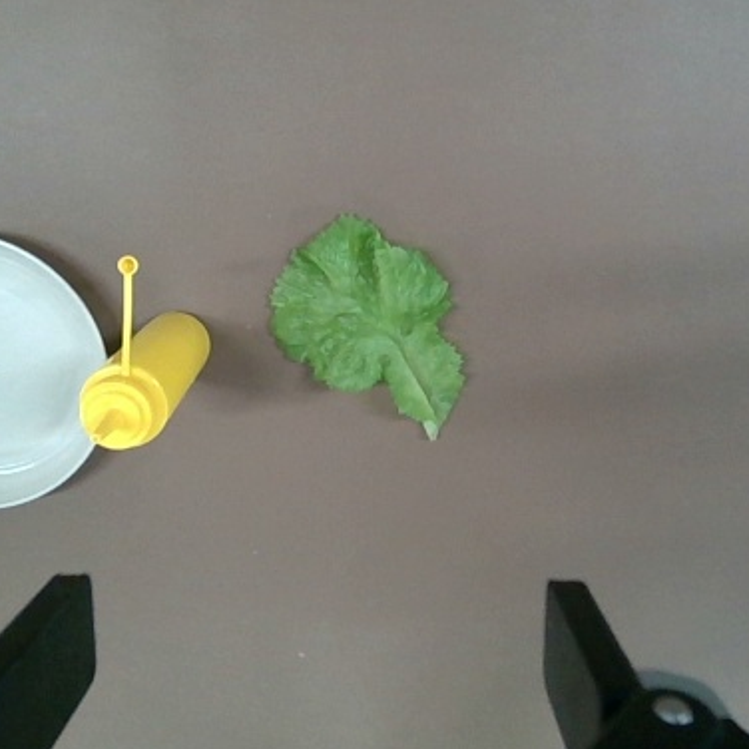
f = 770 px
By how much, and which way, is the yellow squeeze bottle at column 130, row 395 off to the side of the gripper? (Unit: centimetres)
11.5 cm to the left.
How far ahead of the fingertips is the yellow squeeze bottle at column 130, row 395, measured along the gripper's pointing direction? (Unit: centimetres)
23.8 cm.
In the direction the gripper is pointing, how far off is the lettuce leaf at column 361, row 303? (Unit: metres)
0.378 m.
